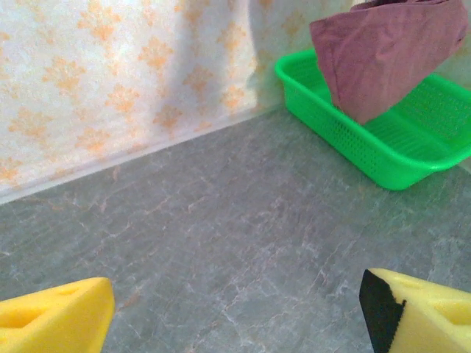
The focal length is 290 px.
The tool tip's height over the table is 0.277 meters.
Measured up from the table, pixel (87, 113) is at 0.090 meters.
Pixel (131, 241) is 0.000 meters above the table.
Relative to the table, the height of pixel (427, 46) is 0.215 meters.
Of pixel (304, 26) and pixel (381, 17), pixel (304, 26) is lower.
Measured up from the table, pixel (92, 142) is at 0.032 meters.
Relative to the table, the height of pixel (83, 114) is 0.088 meters.
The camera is 0.369 meters above the table.
